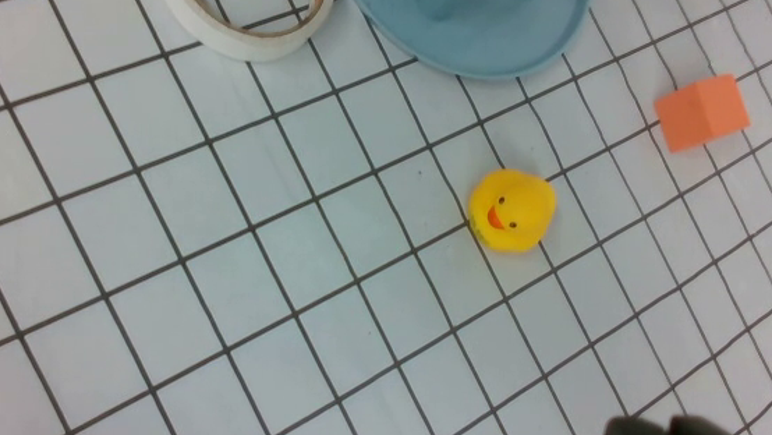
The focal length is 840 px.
[request] Using top-left origin pixel coordinates, which of the yellow duck or the orange block at pixel (705, 110) has the maximum vertical coordinate?
[reply] The yellow duck.
[request] If a scanner bar swept this photo starting at its right side, which would it pass over sooner, the yellow duck or the orange block at pixel (705, 110)?
[reply] The orange block.
[request] Which is nearer to bumping into the top border of the picture: the yellow duck or the orange block at pixel (705, 110)?
[reply] The orange block.
[request] Is it wrong to say that the orange block at pixel (705, 110) sits right of the yellow duck from the camera's point of view?
[reply] No.
